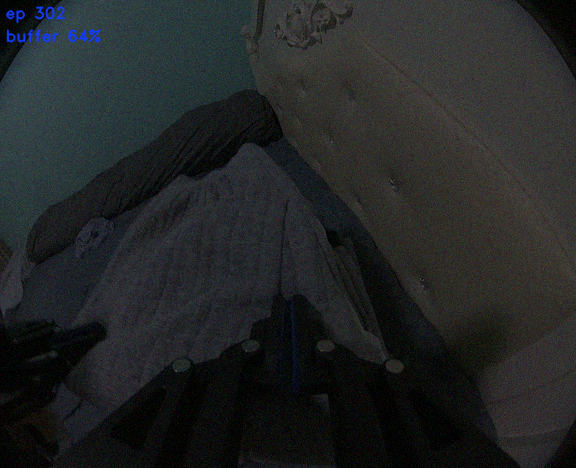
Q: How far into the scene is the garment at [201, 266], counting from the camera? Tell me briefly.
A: The garment at [201, 266] is at a depth of 14.2 cm.
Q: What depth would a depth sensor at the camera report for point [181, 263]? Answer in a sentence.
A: From the look of it, point [181, 263] is 14.7 cm from the camera.
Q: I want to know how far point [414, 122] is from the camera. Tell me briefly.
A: From the lens, point [414, 122] is about 16.5 cm away.
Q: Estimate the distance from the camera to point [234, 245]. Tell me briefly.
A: Point [234, 245] has a depth from the camera of 14.6 cm.
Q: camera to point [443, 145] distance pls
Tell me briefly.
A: The depth at point [443, 145] is 14.3 cm.
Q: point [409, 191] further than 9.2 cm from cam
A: yes
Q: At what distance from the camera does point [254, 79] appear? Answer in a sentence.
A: Relative to the camera, point [254, 79] sits at a depth of 88.6 cm.
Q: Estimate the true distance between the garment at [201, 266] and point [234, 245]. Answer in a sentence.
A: The actual distance between the garment at [201, 266] and point [234, 245] is close to 2.7 cm.
